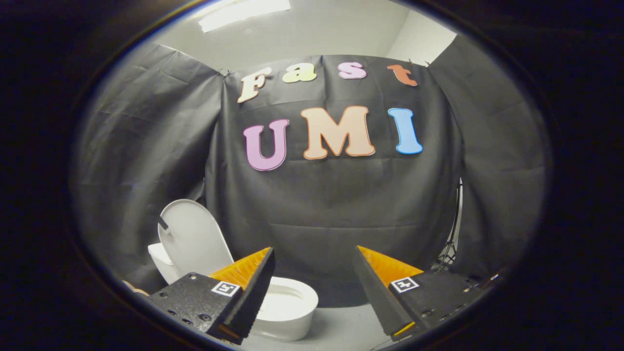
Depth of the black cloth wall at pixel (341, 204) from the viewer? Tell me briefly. The black cloth wall at pixel (341, 204) sits about 592mm away.
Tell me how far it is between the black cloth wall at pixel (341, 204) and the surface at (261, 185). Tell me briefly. About 359mm, straight-line.
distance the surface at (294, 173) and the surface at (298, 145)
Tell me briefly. Roughly 141mm in a straight line.
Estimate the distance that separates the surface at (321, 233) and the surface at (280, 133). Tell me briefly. roughly 523mm
